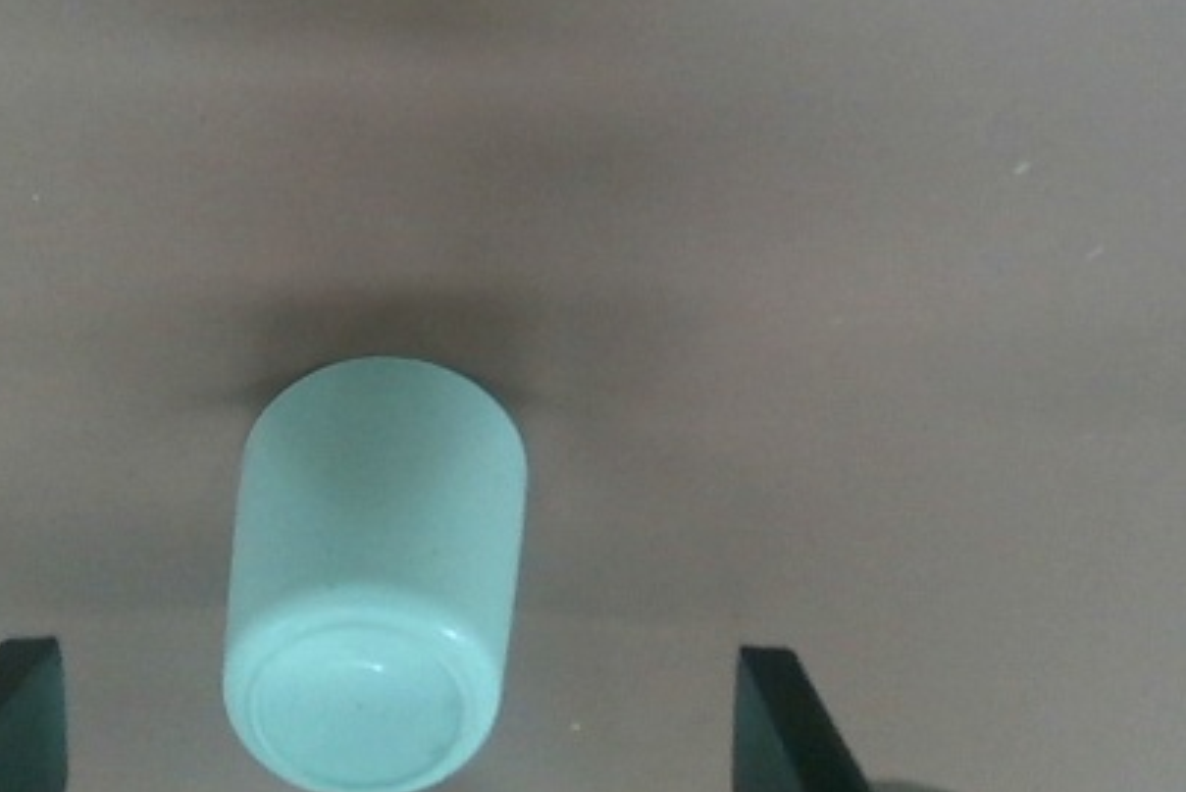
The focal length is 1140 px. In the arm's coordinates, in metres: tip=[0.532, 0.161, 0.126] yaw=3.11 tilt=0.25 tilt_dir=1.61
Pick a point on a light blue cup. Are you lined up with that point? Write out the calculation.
Light blue cup: at (384, 466)
Going straight down, the gripper lands at: (427, 309)
Error right in the image: about -0.010 m
Error up in the image: about -0.021 m
Image right, in the arm's axes = (cos(yaw), sin(yaw)) = (cos(3.11), sin(3.11)) = (-1.000, 0.032)
Image up, in the arm's axes = (-sin(yaw), cos(yaw)) = (-0.032, -1.000)
Move = error right * image right + error up * image up = -0.010 * (-1.000, 0.032) + (-0.021) * (-0.032, -1.000) = (0.011, 0.021) m
New position = tip + move = (0.532, 0.161) + (0.011, 0.021) = (0.543, 0.182) m
Distance to move = sqrt(0.011^2 + 0.021^2) = 0.024 m
Lined up (within 0.02 m)? 0.024 >= 0.02, so no
